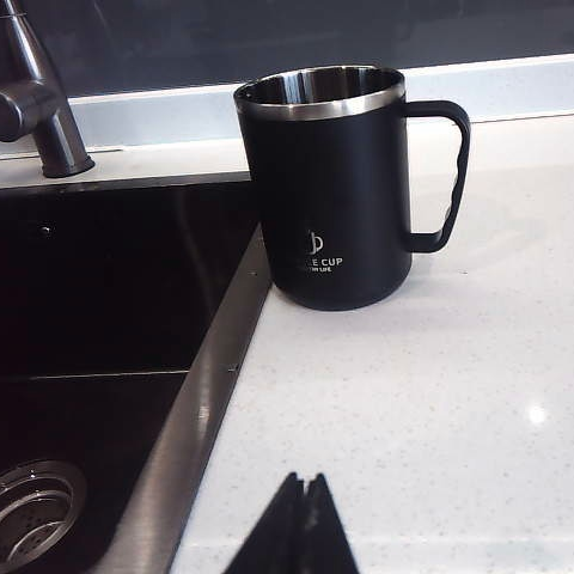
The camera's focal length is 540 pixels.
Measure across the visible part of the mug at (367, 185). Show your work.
True size ≈ 12.8 cm
Edges: (342, 66), (390, 293)
Apparent size = √((390 − 342)² + (293 − 66)²) = 232 px
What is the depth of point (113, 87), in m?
0.580
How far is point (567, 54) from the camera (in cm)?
54.3
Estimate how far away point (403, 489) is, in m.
0.197
